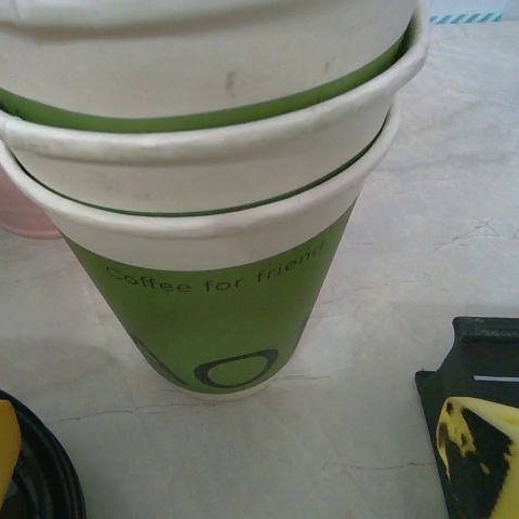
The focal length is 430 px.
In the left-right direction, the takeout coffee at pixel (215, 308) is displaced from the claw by 0.1 inches to the left.
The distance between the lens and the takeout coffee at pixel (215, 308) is 3.7 inches.
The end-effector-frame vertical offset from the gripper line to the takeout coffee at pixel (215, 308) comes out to 0.8 inches up.
